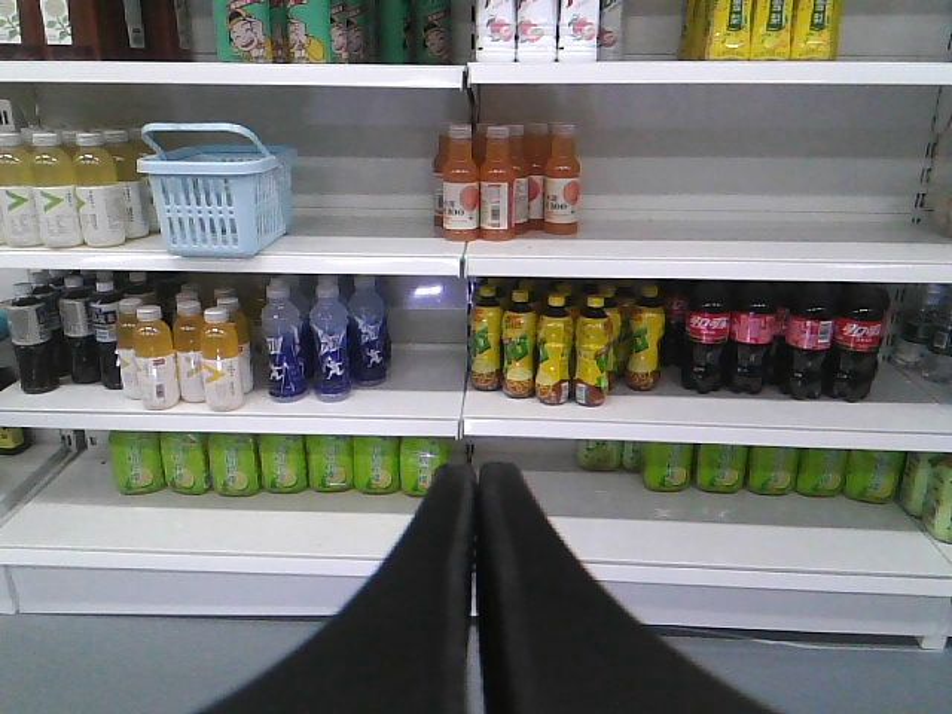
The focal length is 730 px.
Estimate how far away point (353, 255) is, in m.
1.222
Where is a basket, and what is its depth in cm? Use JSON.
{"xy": [217, 192], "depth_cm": 114.5}
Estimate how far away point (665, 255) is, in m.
1.216
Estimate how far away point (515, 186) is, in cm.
130.5
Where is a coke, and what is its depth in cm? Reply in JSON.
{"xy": [759, 342], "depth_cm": 136.0}
